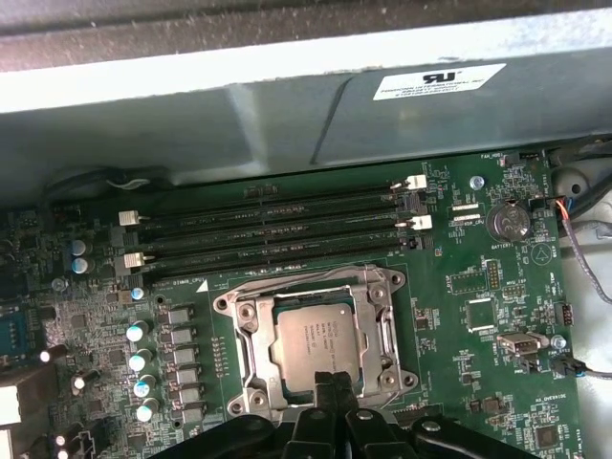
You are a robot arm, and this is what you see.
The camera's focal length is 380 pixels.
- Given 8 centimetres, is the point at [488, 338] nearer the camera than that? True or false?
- false
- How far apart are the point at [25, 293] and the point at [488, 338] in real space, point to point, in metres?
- about 0.248 metres
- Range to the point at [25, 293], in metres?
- about 0.192 metres
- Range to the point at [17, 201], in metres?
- about 0.181 metres
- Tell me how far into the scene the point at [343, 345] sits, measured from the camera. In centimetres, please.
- about 19.6 centimetres
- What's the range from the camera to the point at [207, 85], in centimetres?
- about 5.3 centimetres
